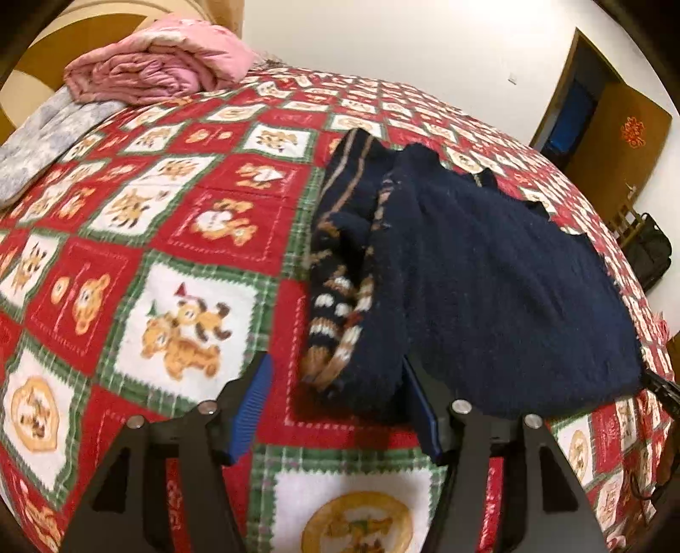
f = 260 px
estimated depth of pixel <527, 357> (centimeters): 13.4
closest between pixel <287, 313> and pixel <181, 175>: pixel <287, 313>
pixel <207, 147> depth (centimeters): 24.8
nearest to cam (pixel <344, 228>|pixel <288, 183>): pixel <344, 228>
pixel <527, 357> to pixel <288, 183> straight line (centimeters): 23.7
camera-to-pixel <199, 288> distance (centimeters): 13.6
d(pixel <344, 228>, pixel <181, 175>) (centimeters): 18.0
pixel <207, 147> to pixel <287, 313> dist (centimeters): 24.4
